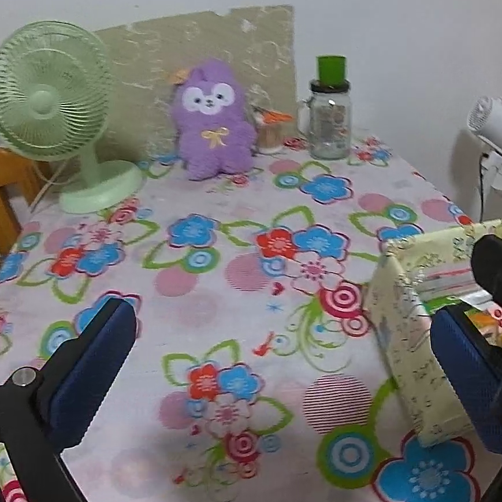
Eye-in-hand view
Which side of the purple plush toy at pixel (208, 108) needs a block so the green desk fan at pixel (47, 82) can't slide sideways into it, right or left, from the camera's view? Answer: Left
In image pixels, stepping by dx = x of the purple plush toy at pixel (208, 108) minus x of the green desk fan at pixel (47, 82) moves you which way, right or left? Answer: Right
With fake shallow focus locked on the nearest part of the scene, which of the green desk fan at pixel (47, 82) or the purple plush toy at pixel (208, 108) would look crisper? Answer: The green desk fan
With depth measured from the camera, does `depth(the purple plush toy at pixel (208, 108)) > depth(the green desk fan at pixel (47, 82))` hold? Answer: Yes
From the camera's own point of view, is the pale yellow fabric box at pixel (394, 306) toward its right or left? Answer: Right
